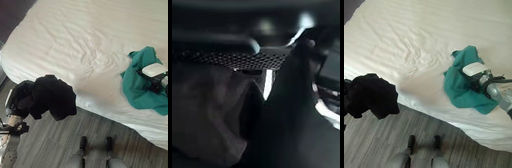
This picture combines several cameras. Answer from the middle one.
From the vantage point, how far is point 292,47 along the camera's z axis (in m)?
0.085

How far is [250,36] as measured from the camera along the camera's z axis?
0.216 ft

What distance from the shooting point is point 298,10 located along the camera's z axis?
4.6 centimetres

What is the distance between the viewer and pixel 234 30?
0.182ft

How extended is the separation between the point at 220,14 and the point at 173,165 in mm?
36

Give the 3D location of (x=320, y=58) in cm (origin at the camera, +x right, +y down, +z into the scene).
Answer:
(1.5, -0.6, 5.8)

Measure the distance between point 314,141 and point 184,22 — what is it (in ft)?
0.122

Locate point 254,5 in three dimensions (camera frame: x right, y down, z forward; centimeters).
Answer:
(0.0, -1.4, 4.6)

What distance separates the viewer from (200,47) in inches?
2.68

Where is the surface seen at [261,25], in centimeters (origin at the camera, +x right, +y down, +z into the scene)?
(0.1, -1.2, 5.2)

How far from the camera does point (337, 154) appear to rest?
49mm

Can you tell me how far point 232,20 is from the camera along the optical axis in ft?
0.168

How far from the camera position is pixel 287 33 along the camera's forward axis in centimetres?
7.2

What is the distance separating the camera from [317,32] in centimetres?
6.4
